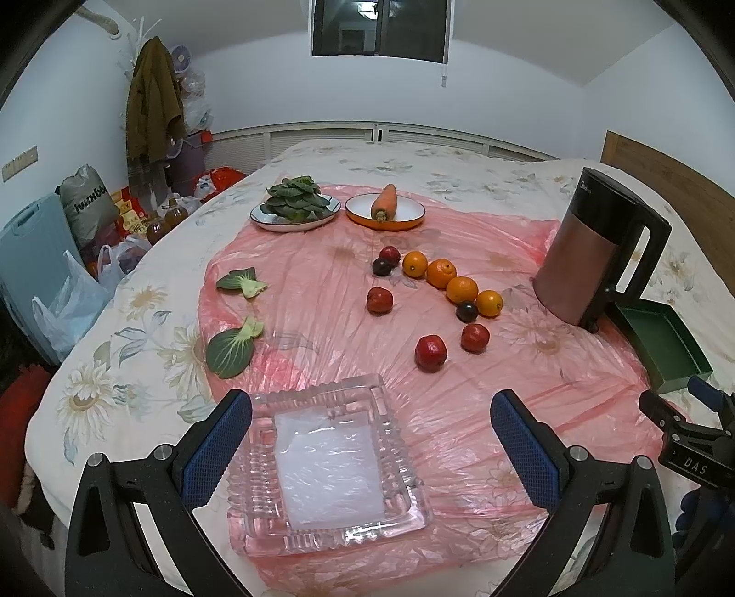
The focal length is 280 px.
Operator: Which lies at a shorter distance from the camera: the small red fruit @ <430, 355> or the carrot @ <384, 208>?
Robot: small red fruit
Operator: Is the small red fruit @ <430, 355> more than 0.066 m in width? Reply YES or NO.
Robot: NO.
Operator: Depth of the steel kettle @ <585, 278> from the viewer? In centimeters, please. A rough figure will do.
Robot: 34
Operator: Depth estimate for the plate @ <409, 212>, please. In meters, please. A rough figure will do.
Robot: 0.59
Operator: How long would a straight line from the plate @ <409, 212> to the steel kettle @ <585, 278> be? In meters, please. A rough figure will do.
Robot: 0.39
